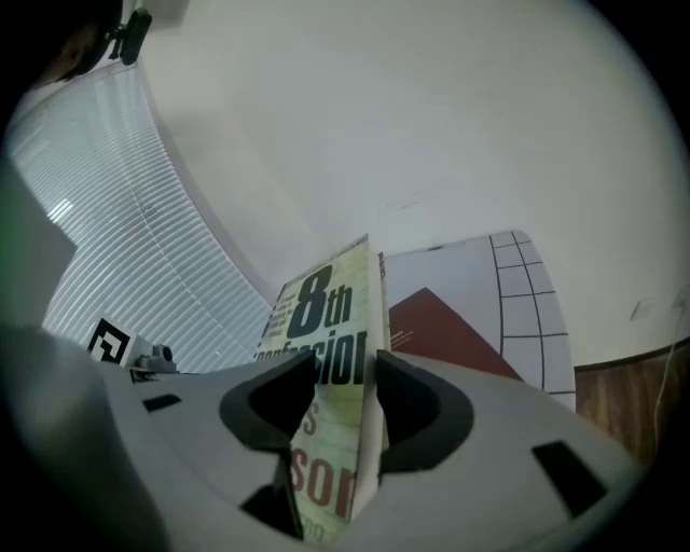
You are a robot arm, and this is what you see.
1. So how far away from us is the spot at x=342, y=219 in this picture? Answer in millimeters. Format: JSON
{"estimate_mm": 503}
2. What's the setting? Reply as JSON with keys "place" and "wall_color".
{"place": "indoor room", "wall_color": "white"}
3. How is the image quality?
Fisheye view, dark corners, slightly soft
4. What is the distance between the camera and the red book near x=449, y=334? Answer in millimeters. Format: JSON
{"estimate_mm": 172}
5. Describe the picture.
A gripper holds a book with "8th" on its cover, near a white surface with black grid lines and a dark red book-like item, in a room with white walls and window blinds.
6. Tell me if the spot at x=275, y=366 is beyond 37 millimeters from the camera. Format: JSON
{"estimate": true}
